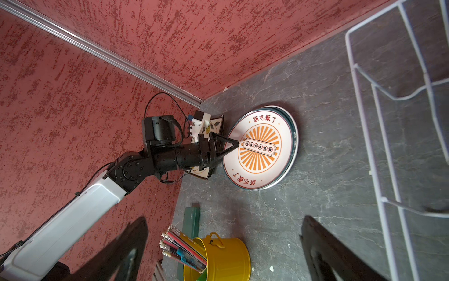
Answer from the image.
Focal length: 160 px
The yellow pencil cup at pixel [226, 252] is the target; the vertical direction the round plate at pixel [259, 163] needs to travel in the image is down.
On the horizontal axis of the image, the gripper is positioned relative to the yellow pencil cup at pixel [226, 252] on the left.
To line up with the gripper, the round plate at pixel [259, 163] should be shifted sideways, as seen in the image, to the left.
